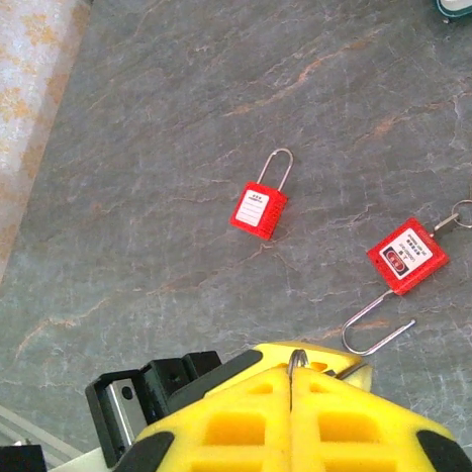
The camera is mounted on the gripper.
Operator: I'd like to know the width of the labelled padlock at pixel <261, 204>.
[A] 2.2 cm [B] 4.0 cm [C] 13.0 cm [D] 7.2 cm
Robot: [B] 4.0 cm
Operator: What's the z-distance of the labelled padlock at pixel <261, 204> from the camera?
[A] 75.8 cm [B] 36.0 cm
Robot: [B] 36.0 cm
